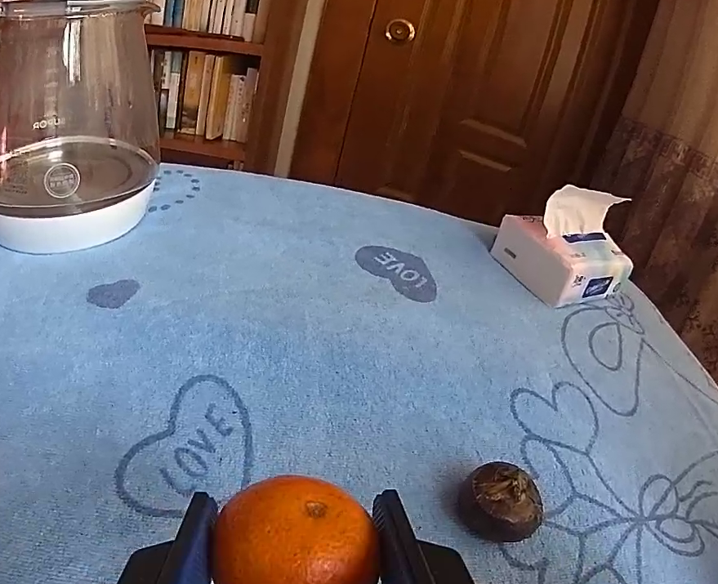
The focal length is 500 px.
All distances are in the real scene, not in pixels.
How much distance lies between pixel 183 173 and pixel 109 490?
13.68 inches

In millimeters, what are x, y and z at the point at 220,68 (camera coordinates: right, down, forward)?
(-309, -546, 1086)

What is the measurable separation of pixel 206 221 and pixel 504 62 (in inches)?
44.08

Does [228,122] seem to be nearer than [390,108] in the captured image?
Yes

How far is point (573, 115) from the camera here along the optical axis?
48.93 inches

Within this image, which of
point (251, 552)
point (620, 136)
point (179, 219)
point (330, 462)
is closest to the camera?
point (251, 552)

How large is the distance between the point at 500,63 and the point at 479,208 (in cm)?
41.8

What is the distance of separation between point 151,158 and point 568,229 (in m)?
0.369

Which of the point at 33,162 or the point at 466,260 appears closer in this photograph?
the point at 33,162

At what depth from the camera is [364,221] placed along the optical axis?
0.464 metres

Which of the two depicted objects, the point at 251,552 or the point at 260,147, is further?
the point at 260,147

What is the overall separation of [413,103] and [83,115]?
1.115 m

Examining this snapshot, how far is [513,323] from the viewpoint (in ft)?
1.247

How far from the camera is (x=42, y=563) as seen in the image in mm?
138

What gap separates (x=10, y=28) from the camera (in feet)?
0.780

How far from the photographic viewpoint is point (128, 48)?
299 millimetres

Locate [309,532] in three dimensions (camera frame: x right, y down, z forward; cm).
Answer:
(-1.0, 5.0, 9.5)

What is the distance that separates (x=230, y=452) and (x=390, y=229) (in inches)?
11.67

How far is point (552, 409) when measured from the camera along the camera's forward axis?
0.988 ft

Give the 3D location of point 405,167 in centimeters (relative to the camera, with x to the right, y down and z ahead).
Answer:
(13.3, -34.8, 136.3)

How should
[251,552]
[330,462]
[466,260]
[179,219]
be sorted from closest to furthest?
[251,552] < [330,462] < [179,219] < [466,260]

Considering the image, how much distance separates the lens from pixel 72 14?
0.822 feet

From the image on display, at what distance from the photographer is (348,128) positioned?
1.330 m
